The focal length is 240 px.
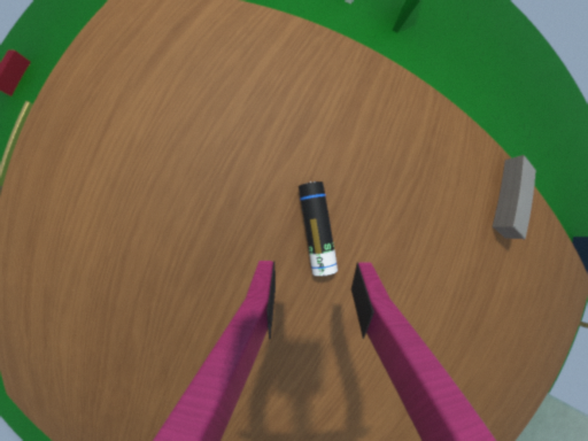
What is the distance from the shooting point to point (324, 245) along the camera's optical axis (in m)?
0.162

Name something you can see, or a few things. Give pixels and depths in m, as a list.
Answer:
- block (515, 199): 0.175 m
- battery (318, 229): 0.162 m

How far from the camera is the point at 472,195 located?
19.7 centimetres

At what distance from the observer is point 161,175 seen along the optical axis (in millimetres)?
169

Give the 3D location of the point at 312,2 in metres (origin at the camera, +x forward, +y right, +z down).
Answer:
(1.054, 0.117, -1.345)

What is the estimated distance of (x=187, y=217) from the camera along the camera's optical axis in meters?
0.171

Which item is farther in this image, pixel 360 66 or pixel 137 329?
pixel 360 66

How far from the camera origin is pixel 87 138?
16.1 centimetres

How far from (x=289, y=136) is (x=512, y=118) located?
211.1 cm

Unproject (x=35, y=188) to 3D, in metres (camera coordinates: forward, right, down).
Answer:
(0.152, -0.285, -0.035)

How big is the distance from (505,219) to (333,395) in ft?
0.802

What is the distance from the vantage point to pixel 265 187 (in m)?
0.177

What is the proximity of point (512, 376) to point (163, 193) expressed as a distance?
0.524m

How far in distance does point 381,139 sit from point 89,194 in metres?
0.265

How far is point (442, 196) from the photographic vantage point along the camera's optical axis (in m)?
0.192

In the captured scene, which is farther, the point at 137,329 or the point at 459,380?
the point at 459,380

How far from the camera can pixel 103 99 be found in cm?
16.3
